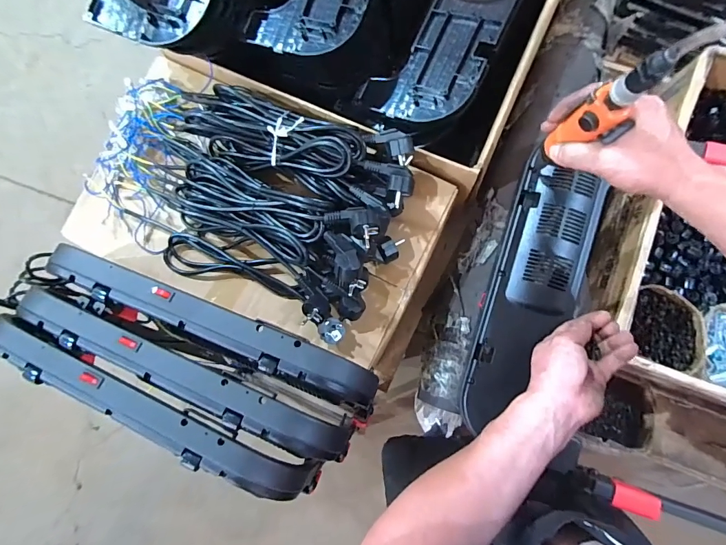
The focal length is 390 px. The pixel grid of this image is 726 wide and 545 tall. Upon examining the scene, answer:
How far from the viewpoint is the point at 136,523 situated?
158.5 cm

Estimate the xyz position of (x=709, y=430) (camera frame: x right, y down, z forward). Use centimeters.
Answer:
(67.0, 30.6, 75.3)

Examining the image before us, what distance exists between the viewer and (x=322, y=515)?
1617 mm

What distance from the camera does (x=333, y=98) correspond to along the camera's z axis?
2.058 feet

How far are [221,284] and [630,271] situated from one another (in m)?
0.64

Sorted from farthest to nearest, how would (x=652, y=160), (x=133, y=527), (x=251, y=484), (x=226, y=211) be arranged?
(x=133, y=527)
(x=226, y=211)
(x=251, y=484)
(x=652, y=160)

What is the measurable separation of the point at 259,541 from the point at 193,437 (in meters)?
1.52

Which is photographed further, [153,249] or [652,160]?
[153,249]

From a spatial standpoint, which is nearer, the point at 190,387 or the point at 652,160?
the point at 652,160

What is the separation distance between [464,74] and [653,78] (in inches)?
11.59

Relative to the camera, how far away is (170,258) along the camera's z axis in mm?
605

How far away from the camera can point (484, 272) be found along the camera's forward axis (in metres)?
0.61

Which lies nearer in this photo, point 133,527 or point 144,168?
point 144,168

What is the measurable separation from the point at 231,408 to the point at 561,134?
489 mm

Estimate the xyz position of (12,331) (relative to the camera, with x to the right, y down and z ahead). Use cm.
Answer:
(-45.6, 7.6, 49.8)

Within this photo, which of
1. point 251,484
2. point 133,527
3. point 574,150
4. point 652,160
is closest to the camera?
point 652,160

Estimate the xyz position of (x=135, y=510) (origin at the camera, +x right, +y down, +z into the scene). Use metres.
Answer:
(-0.939, 0.985, 1.580)

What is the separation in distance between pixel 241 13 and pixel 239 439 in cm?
58.0

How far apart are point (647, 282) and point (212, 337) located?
0.73 m

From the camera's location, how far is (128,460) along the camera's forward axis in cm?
156.9

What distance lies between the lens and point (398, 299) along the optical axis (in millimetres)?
564

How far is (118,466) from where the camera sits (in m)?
1.56

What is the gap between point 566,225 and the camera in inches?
22.15
